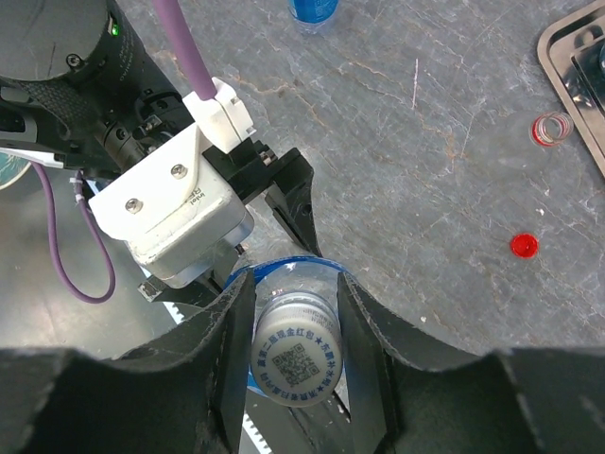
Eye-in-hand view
Operator: A bar sliding in from the left side of the image would reach which one last, the white cap at <297, 354> or the red cap at <524, 245>?
Robot: The red cap
Operator: Would a gripper moving from the red cap at <524, 245> to the bottle at <314, 14> need to go leftward in the frame?
Robot: Yes
Operator: Should the photographer's focus distance for the bottle at <314, 14> be set nearer or farther compared with that for the white cap at <297, 354>?
Robot: Farther
Operator: Moving straight at a fixed speed, which of the white cap at <297, 354> or the bottle at <314, 14> would take the camera more seconds to touch?
Robot: The bottle
